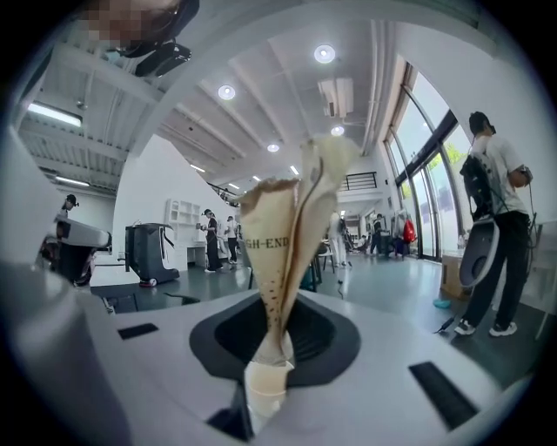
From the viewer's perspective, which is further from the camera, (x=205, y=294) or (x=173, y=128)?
(x=173, y=128)

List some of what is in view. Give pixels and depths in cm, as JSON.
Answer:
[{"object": "packet", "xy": [287, 235], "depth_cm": 7.8}]

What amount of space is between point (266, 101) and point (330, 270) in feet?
21.745

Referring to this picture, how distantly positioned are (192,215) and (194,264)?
1.610 metres

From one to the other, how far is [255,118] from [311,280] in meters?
6.958

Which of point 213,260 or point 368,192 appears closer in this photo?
point 213,260

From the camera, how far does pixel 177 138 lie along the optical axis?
5365 mm

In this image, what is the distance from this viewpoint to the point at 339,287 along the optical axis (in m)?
1.846

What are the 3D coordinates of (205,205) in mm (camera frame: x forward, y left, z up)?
(4233, 2640, 634)

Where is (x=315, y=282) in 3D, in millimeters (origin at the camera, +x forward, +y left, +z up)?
(1707, -491, -836)

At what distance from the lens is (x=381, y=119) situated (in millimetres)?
3282

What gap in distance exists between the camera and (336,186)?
0.221ft

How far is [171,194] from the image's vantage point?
3108 millimetres

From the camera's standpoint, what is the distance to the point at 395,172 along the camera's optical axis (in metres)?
3.926

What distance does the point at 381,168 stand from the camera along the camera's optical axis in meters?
4.553

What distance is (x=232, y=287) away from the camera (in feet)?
7.107

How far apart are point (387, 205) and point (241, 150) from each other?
8180 millimetres
